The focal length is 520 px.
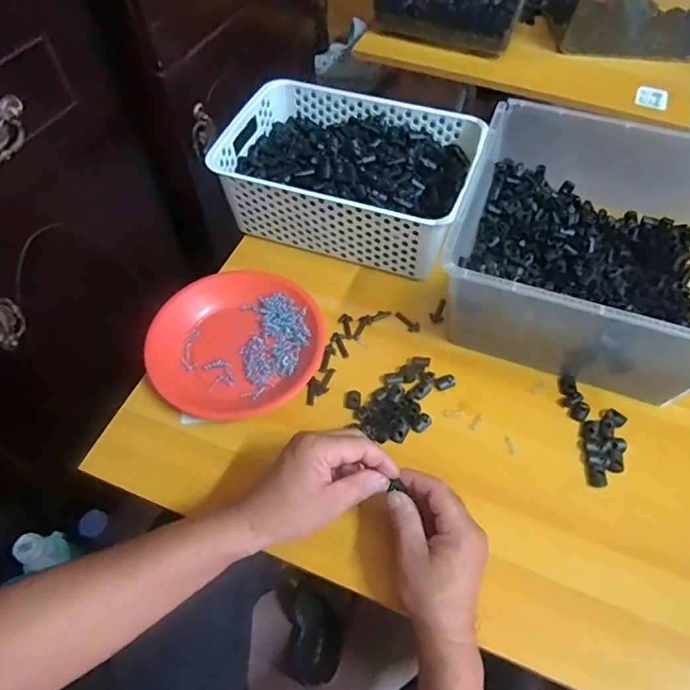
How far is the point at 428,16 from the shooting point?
95.9 cm

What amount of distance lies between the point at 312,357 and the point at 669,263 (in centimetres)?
44.7

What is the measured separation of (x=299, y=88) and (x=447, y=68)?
0.429 metres

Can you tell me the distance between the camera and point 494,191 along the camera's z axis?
2.209ft

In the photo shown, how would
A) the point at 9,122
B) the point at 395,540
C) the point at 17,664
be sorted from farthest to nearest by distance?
the point at 9,122
the point at 395,540
the point at 17,664

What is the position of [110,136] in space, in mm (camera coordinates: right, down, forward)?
(-286, -255, 637)

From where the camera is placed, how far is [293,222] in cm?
64.7

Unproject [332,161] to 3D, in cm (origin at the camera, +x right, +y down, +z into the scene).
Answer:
(-1.6, -23.1, 65.8)

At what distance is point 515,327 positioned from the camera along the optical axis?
555mm

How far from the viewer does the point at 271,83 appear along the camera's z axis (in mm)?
698

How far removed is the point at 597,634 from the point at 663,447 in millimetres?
192

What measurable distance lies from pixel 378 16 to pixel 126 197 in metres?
0.656

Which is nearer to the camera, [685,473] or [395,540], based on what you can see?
[395,540]

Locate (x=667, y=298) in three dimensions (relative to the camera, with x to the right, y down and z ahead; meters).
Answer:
(0.373, -0.053, 0.605)

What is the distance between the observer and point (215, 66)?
2.220ft

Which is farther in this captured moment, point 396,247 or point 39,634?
point 396,247

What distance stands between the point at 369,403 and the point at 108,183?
1.436ft

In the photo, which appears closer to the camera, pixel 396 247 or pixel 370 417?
pixel 370 417

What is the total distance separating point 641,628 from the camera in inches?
17.65

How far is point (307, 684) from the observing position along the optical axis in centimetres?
83.0

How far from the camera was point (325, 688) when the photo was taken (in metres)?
0.821

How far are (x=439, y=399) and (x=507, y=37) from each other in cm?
72.5

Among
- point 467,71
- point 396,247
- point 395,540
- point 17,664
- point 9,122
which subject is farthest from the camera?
point 467,71
